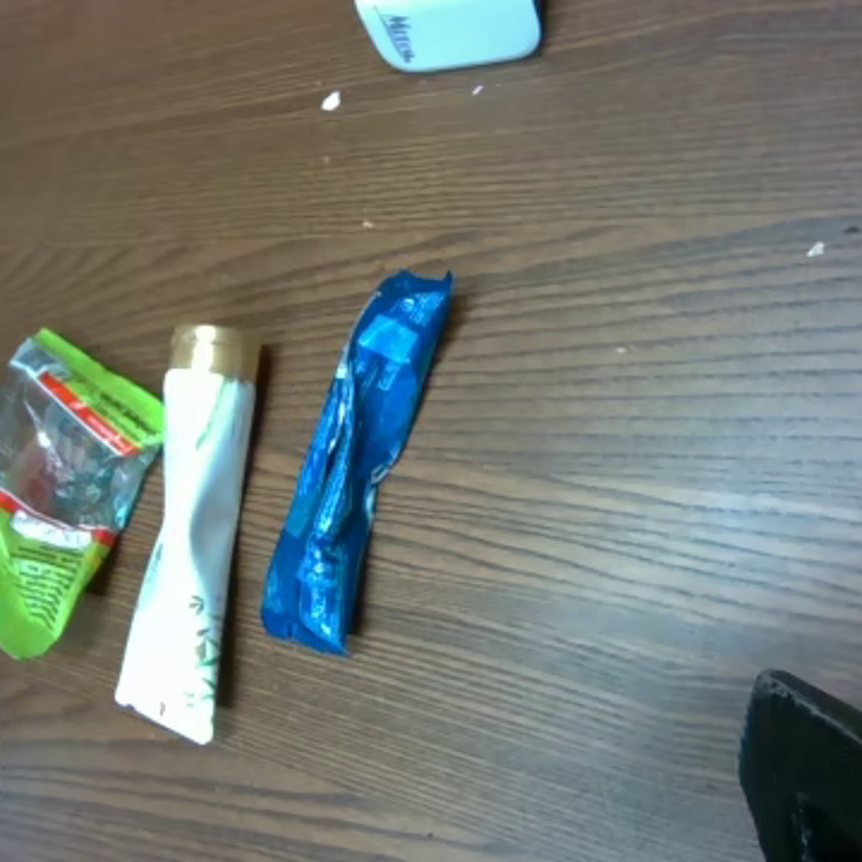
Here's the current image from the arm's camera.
Operator: If the gripper moved left, as seen from its wrist camera, would that carry it toward the white tube?
Robot: yes
Operator: Which direction, right or left, would a camera pan that heads away from the white tube?
Robot: right
Operator: From the camera's view, if a tape measure were pulled out from the gripper to reach the green packet at (68, 427), which way would it extend, right or left?
Robot: left
Operator: Would the right arm have the shorter reach to the green packet at (68, 427), if arms stood at the photo's left and right edges?
Robot: no
Operator: If y increases upward from the bottom of the image, is the y of the white tube minus the y of the green packet at (68, 427) positive or negative?
Robot: negative
